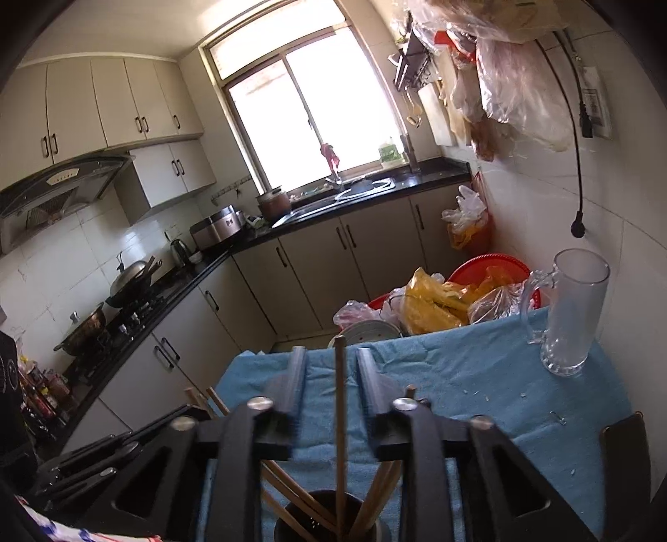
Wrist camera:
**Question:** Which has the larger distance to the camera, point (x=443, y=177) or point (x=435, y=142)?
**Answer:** point (x=435, y=142)

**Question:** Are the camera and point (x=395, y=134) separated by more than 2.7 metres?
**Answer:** no

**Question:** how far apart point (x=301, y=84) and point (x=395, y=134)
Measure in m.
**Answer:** 0.79

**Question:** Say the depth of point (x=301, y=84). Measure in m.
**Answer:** 1.43

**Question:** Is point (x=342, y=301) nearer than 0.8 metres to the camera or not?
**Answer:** no

